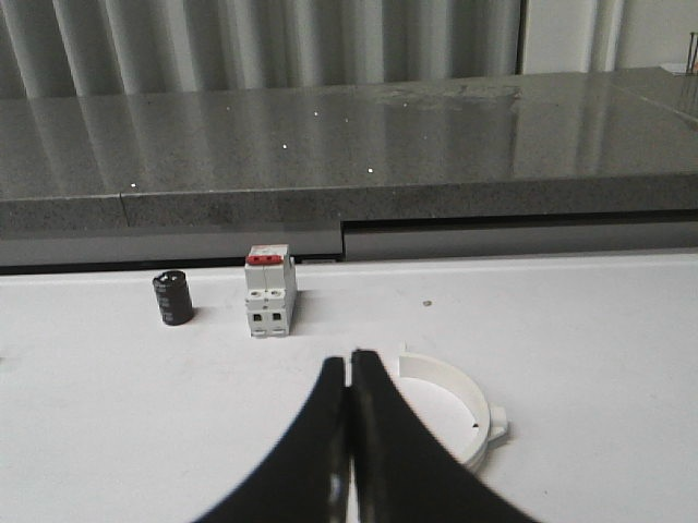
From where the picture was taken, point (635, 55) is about 41.8 inches away.
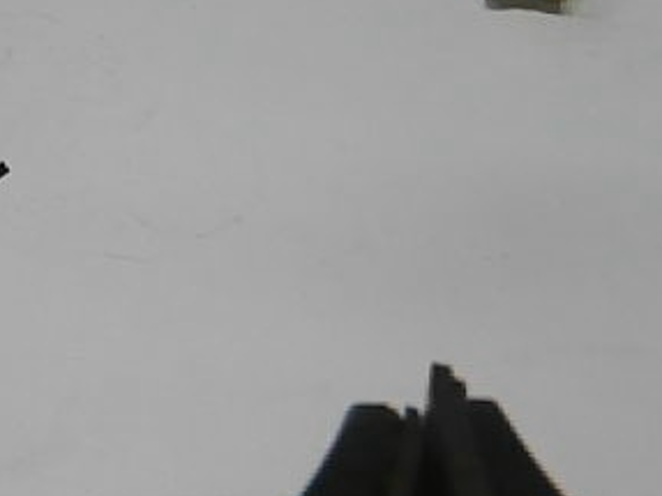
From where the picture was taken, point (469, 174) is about 16.2 inches away.
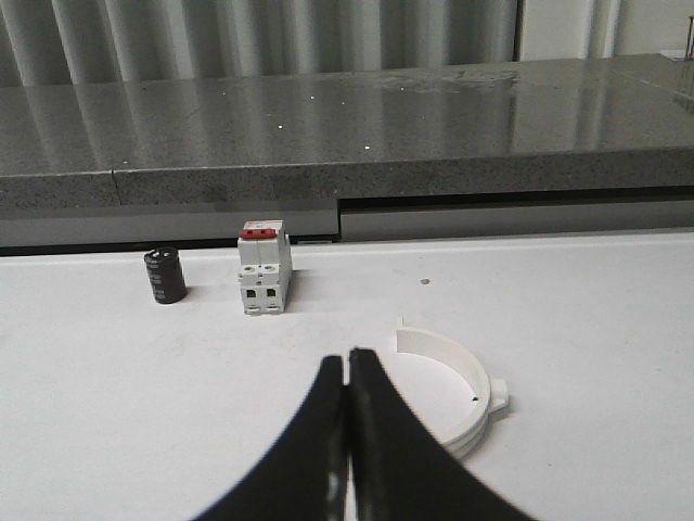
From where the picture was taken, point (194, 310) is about 19.5 inches away.
